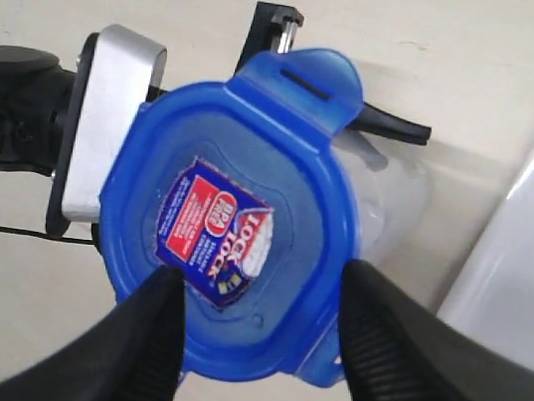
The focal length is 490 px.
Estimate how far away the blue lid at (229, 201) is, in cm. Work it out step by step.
Physical size ≈ 9.0 cm
Opposite edges: (224, 379), (233, 77)
Size in the image = √((233 − 224)² + (379 − 77)²) = 302 px
Depth = focal length × physical size / size in the image = 490 × 9.0 / 302 = 14.6 cm
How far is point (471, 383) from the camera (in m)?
0.07
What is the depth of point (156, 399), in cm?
9.1
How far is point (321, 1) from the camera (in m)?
0.32
